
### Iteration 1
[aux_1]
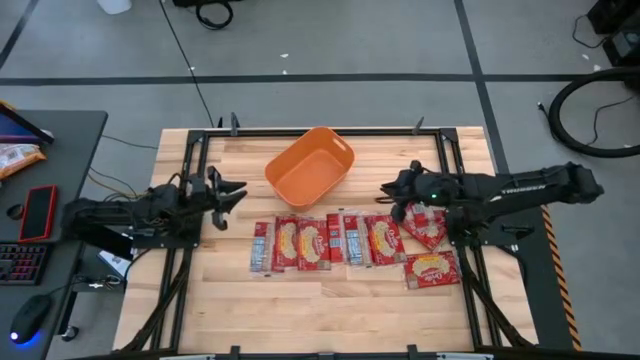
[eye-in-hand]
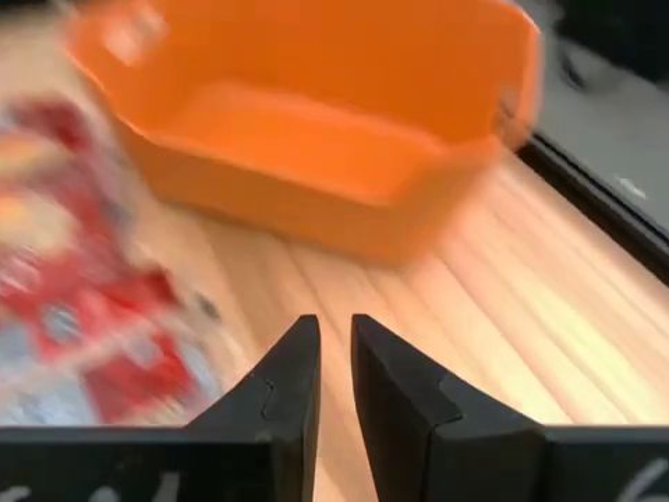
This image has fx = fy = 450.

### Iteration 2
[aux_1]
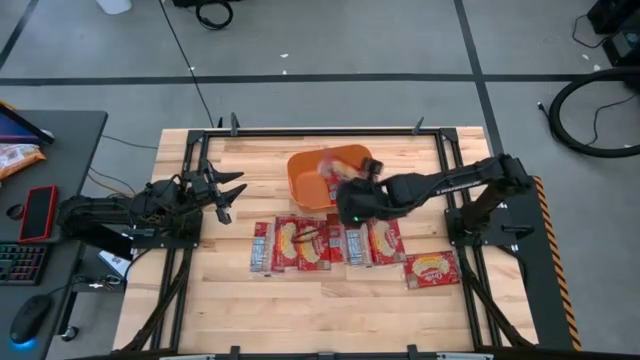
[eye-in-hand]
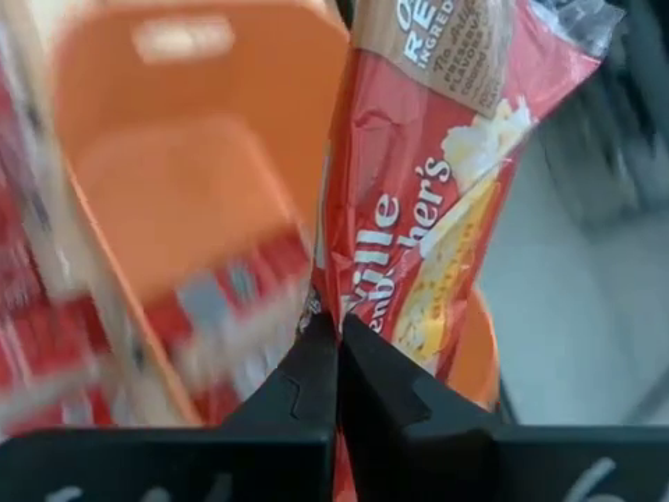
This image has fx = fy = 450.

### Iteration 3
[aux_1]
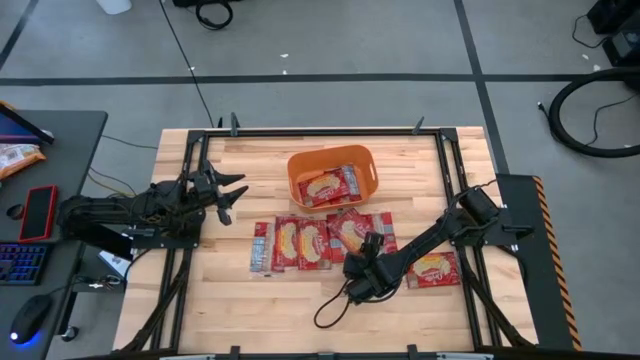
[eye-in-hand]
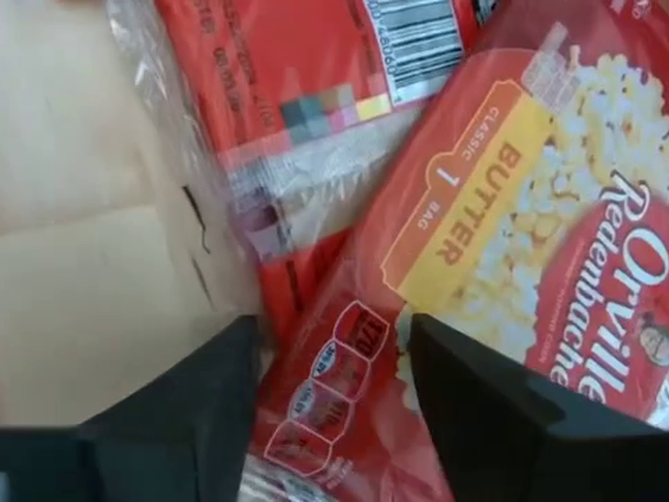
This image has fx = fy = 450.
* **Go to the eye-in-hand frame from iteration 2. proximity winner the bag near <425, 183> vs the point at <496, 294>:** the bag near <425, 183>
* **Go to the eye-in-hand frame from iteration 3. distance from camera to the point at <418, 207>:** 10.6 centimetres
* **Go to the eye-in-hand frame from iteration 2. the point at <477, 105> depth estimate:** 11.2 centimetres
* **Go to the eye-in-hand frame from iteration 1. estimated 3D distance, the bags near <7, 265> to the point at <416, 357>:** 30.3 centimetres
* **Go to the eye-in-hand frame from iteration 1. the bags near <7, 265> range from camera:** 27.8 centimetres
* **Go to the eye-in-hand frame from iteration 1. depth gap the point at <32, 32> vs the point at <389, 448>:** 37.9 centimetres
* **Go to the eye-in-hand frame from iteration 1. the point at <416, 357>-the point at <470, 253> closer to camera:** the point at <416, 357>
